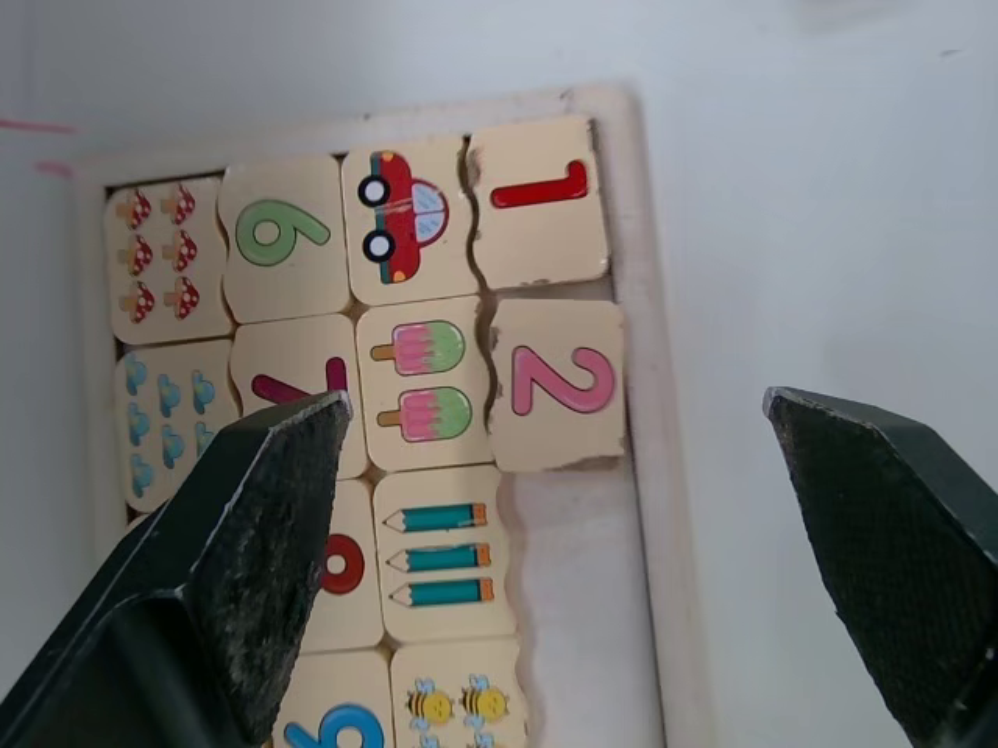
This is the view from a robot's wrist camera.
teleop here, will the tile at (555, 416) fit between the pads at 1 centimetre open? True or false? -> False.
